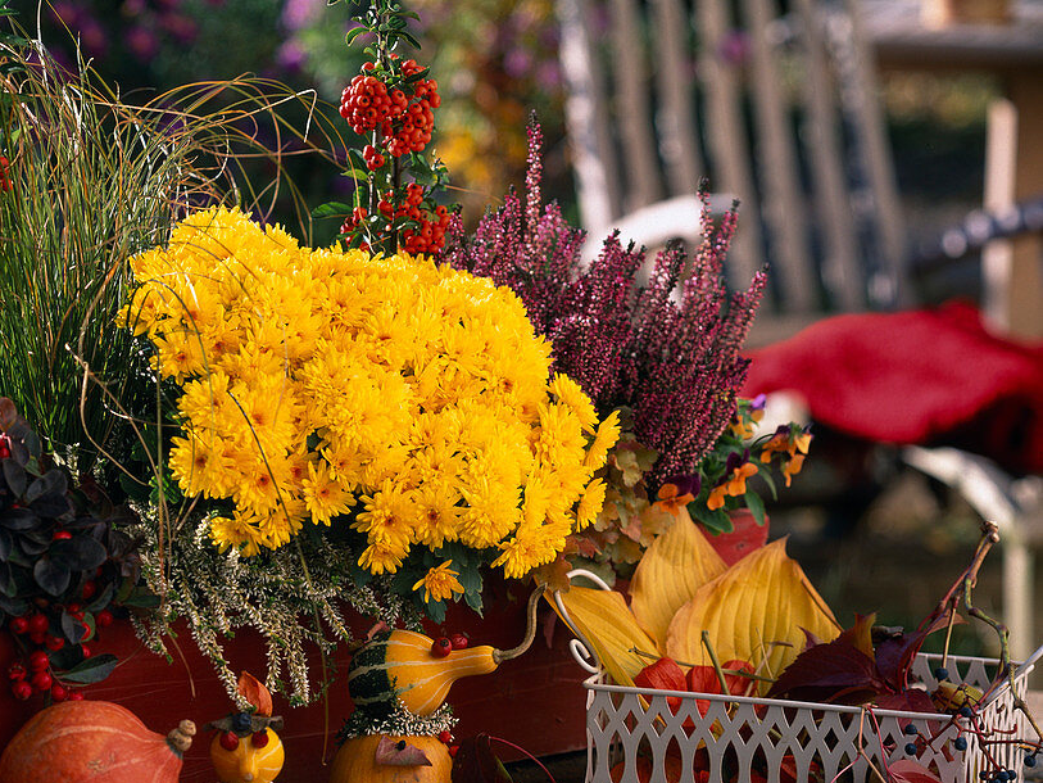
Prompt: How far away from the viewer does the chrysanthemum bouquet at (363,411) sit, in feet?
Response: 5.2 feet

Prompt: Would a 0.6 feet slot accommodate the chrysanthemum bouquet at (363,411) widthwise?
Response: No

Prompt: Could you work out the distance between the orange hokkaido pumpkin at (89,782) and the decorative gourd figure at (404,737), in feet?
Response: 0.9 feet

Prompt: Let me know the depth of the decorative gourd figure at (404,737). Measure in feet.
Response: 5.3 feet

Prompt: Find the distance between the orange hokkaido pumpkin at (89,782) and the camera. Measure in feet.
Response: 4.9 feet

